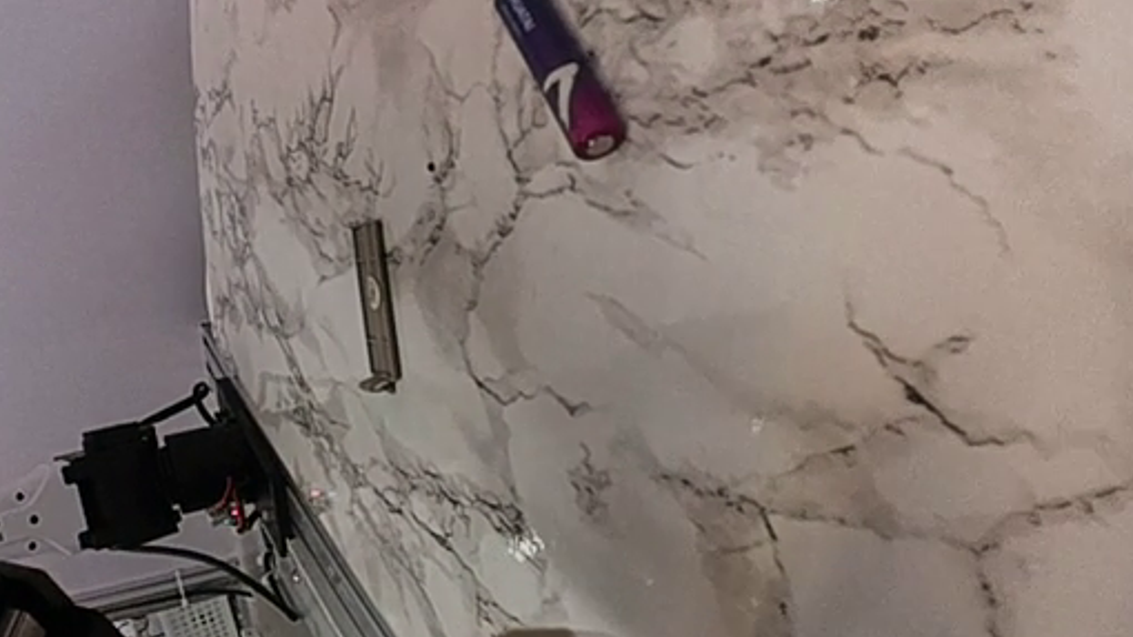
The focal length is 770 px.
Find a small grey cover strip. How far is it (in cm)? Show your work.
Pixel: (374, 302)
Edges: (371, 220), (381, 391)
Size in pixels = √((381 − 371)² + (391 − 220)²) = 171 px
Physical size ≈ 6.0 cm
Distance from the camera = focal length × physical size / size in pixels = 770 × 6.0 / 171 = 27.0 cm
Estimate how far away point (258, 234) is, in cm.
42.7
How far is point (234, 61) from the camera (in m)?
0.423
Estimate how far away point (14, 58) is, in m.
0.552
